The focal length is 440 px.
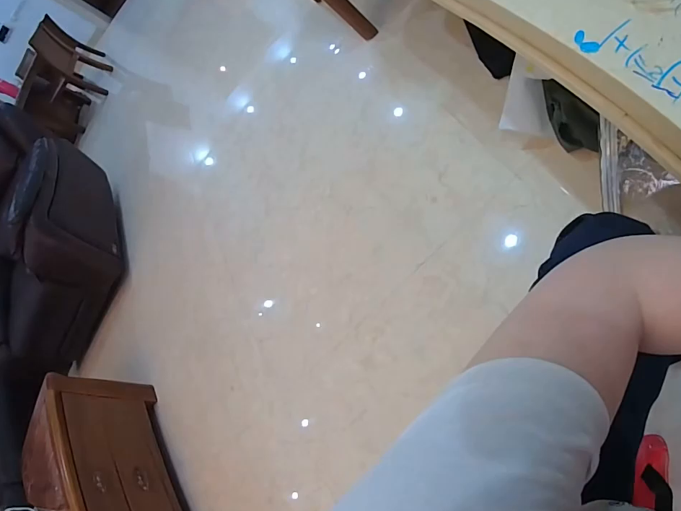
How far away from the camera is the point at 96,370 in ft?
6.141

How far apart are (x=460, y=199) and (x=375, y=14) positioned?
76.9 centimetres

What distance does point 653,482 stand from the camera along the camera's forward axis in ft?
1.473

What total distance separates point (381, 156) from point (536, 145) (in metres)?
0.400

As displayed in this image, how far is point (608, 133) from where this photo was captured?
664 mm

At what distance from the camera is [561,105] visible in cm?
70.9

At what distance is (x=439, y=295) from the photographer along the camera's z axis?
926 mm

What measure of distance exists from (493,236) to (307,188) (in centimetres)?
58.8

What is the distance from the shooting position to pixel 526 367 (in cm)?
19.6

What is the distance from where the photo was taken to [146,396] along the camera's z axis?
4.893 ft

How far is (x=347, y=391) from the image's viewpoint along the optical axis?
1.004m

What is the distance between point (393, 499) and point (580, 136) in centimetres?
79.2

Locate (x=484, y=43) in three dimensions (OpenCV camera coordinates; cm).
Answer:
(34.5, -53.5, 98.0)

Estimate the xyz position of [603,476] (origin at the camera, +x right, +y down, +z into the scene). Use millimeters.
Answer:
(209, 188, 287)

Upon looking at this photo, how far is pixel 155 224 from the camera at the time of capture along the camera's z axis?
182.8 centimetres

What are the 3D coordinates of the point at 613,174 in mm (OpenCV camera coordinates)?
(493, -148, 687)
